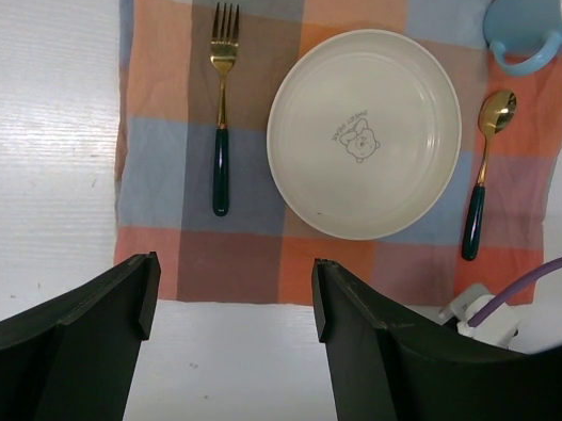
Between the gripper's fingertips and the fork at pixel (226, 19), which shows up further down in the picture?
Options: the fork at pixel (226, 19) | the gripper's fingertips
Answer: the gripper's fingertips
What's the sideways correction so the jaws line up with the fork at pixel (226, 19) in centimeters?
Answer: left by 1.7 centimeters
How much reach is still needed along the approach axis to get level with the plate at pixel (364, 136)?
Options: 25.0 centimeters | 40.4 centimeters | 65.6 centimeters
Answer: 25.0 centimeters
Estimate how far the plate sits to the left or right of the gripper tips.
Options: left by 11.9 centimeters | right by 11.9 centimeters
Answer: right by 11.9 centimeters
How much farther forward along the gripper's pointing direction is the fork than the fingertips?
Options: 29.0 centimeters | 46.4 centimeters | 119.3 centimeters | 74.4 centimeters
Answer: 29.0 centimeters
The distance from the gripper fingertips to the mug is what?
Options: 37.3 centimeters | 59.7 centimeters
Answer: 37.3 centimeters
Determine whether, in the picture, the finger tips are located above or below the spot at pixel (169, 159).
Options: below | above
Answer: below
